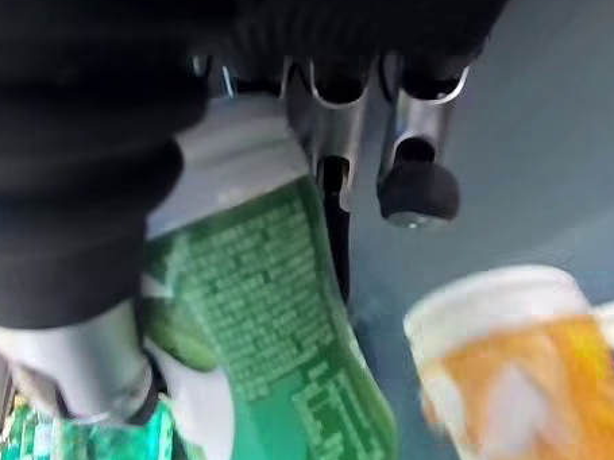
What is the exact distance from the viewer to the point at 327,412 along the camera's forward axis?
95 millimetres

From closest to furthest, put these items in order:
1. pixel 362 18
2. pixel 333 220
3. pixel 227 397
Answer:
pixel 362 18 < pixel 227 397 < pixel 333 220

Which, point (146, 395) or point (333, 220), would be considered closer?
point (146, 395)

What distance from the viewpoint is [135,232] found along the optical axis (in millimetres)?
67

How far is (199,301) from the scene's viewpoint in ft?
0.280

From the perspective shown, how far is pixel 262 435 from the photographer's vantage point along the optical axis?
92 mm

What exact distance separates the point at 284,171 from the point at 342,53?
26mm

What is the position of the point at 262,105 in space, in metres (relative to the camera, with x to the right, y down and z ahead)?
(-0.009, -0.025, 0.088)

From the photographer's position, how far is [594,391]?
0.488ft

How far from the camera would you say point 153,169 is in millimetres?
63

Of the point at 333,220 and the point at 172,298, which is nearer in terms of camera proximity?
the point at 172,298

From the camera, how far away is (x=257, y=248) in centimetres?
8.7

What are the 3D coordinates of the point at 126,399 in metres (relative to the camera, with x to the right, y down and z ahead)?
(-0.036, 0.034, 0.082)

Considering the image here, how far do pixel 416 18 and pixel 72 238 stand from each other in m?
0.060

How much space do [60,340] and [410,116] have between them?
94 mm

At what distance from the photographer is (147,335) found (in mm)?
88

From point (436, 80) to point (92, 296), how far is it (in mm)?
92

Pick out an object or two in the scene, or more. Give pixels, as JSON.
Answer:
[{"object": "orange bottle", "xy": [559, 439]}]
